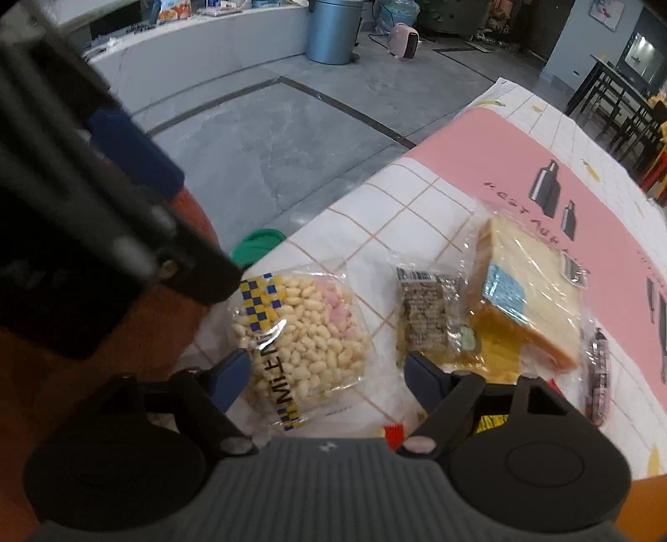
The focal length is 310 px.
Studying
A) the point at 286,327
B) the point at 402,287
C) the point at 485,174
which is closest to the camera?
the point at 286,327

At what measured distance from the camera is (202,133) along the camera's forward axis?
878 millimetres

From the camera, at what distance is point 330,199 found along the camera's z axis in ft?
2.621

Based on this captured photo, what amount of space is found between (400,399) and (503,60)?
390.3 cm

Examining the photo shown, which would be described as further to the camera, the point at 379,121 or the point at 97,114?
the point at 379,121

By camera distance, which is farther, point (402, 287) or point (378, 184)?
point (378, 184)

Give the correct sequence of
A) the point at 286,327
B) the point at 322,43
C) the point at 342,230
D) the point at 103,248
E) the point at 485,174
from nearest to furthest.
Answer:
1. the point at 103,248
2. the point at 286,327
3. the point at 342,230
4. the point at 485,174
5. the point at 322,43

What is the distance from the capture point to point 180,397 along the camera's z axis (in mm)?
72

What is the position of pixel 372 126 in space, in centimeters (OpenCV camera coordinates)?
(15.4, -56.3, 102.4)

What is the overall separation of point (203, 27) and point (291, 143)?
720mm

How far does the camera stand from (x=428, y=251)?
23.0cm

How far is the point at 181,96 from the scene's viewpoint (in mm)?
1003

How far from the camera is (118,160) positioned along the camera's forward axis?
0.099 m

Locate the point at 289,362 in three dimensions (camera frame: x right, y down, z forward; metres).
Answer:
(-0.020, 0.040, 0.152)

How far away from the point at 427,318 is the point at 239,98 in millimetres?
1185

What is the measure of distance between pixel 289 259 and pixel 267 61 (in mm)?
1516

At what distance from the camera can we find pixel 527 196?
0.298m

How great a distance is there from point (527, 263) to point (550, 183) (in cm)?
23.4

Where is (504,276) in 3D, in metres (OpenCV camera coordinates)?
(0.116, -0.004, 0.185)

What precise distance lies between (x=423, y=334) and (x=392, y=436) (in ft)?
0.208

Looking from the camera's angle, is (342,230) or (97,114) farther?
(342,230)

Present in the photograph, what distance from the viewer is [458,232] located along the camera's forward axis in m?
0.246

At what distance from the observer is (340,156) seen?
898 mm
